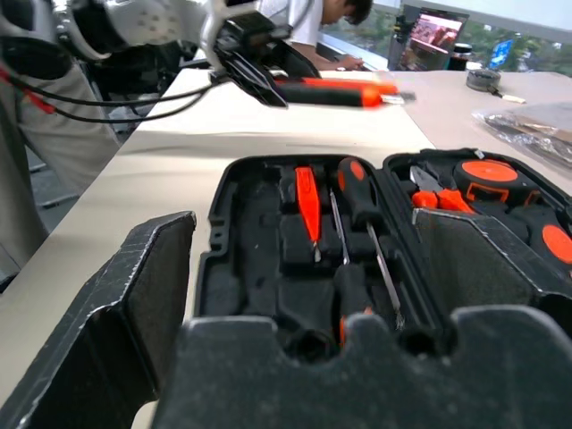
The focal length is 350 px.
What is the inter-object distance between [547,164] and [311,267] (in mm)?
334

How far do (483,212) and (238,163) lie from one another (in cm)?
21.1

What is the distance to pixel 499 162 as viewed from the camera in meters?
0.34

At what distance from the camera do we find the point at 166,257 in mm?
75

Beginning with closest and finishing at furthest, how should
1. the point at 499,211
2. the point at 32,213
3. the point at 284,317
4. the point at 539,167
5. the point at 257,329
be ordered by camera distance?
1. the point at 257,329
2. the point at 284,317
3. the point at 499,211
4. the point at 539,167
5. the point at 32,213

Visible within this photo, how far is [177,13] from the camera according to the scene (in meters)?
0.32

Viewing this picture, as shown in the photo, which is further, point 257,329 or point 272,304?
point 272,304

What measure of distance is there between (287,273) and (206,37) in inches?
8.79

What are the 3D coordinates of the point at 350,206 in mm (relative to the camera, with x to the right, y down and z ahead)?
(55, -4, 285)

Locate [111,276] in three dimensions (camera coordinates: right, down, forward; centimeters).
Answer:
(-3.0, 1.1, 6.1)

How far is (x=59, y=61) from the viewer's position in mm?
323

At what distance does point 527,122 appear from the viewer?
431 mm

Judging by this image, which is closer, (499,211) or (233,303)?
(233,303)

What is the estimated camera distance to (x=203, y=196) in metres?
0.34

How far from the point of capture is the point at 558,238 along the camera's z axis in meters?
0.24

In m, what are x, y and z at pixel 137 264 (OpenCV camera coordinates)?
(-0.026, 0.010, 0.063)

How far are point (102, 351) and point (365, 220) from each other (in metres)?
0.23

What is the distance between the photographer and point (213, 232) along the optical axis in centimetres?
24.7

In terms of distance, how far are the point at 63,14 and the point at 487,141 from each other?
1.599 ft

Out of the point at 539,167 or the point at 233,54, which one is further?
the point at 539,167

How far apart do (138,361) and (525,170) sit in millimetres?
369

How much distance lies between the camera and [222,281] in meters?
0.22

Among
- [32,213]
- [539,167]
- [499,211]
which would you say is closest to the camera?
[499,211]
